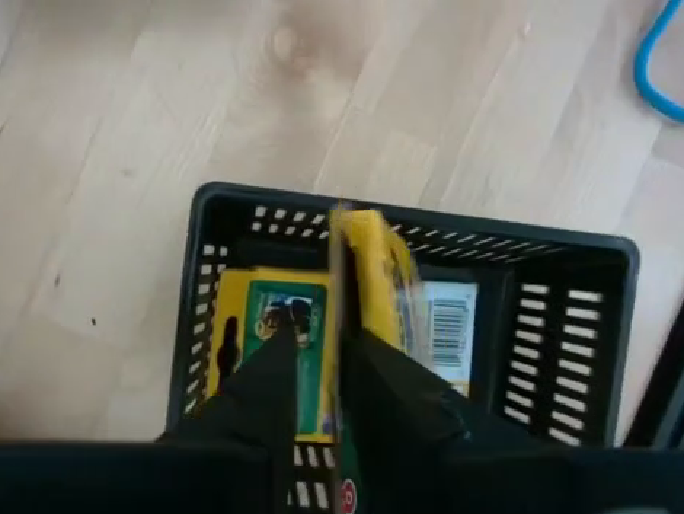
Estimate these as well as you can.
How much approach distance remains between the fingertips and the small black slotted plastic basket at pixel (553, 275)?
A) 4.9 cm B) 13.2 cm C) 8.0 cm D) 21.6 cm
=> C) 8.0 cm
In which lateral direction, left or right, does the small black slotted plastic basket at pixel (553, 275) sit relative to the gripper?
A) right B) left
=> A) right
